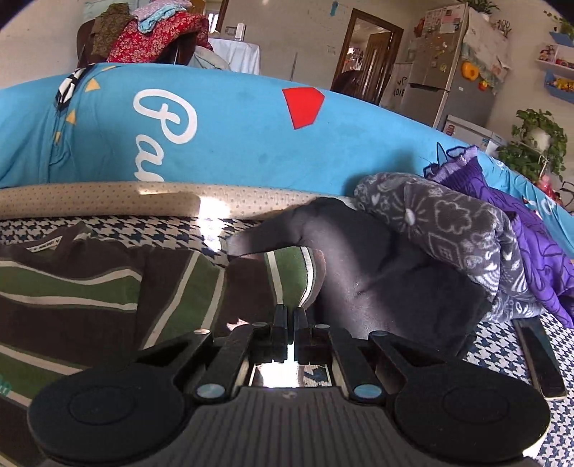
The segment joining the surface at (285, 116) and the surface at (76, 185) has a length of 0.271 m.
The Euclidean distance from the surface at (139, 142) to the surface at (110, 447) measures 0.312 m.
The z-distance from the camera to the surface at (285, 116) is 0.307 m.
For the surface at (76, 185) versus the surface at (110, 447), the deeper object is the surface at (76, 185).
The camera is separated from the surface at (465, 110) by 1.627 m.
